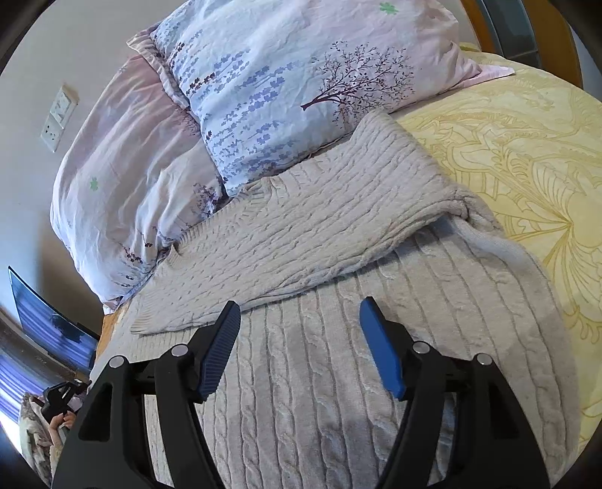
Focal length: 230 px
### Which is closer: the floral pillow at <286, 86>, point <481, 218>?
Going with point <481, 218>.

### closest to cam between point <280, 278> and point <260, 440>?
Point <260, 440> is closer to the camera.

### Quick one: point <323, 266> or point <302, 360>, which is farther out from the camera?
Point <323, 266> is deeper.

